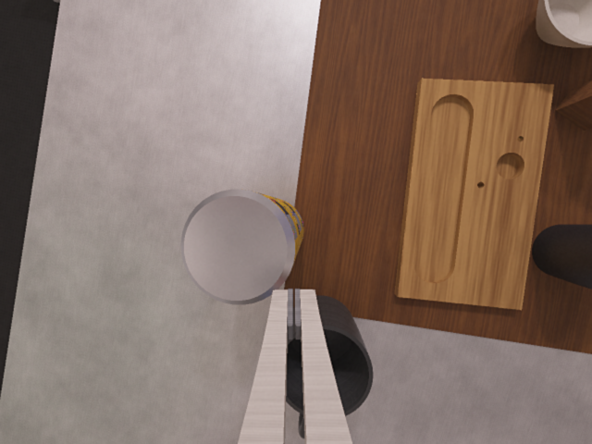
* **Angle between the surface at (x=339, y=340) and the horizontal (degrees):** 0
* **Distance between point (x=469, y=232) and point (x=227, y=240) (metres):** 0.23
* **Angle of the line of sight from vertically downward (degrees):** 5
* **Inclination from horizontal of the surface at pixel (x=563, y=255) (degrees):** 88
